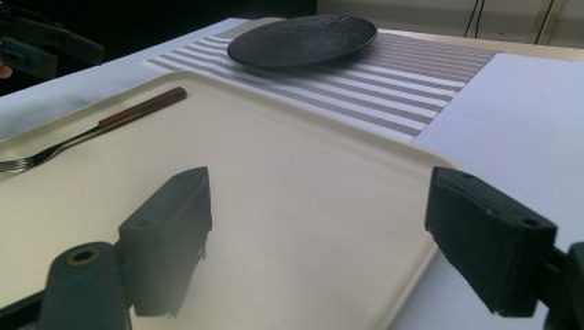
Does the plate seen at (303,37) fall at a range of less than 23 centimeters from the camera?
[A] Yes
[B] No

B

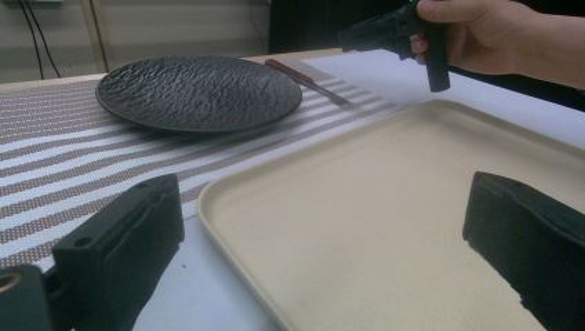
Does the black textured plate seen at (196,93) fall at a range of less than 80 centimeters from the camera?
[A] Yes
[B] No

A

